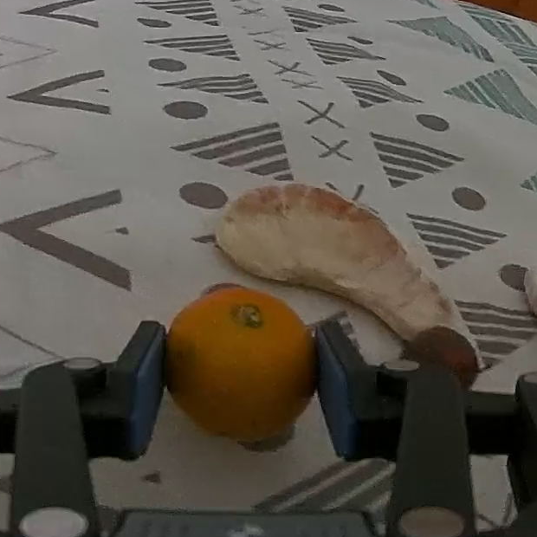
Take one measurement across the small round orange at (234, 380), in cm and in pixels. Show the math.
Physical size ≈ 3.5 cm
Edges: (217, 435), (264, 292)
Size in pixels = √((264 - 217)² + (435 - 292)²) = 151 px
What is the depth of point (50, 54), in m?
0.29
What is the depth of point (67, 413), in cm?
8.5
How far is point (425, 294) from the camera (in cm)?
21.1
